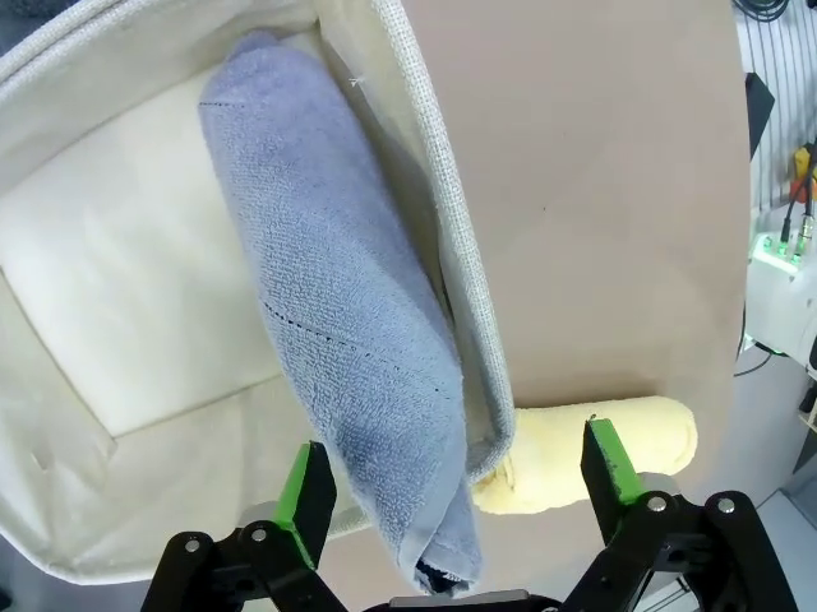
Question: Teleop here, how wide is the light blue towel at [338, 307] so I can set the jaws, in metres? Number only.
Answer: 0.065

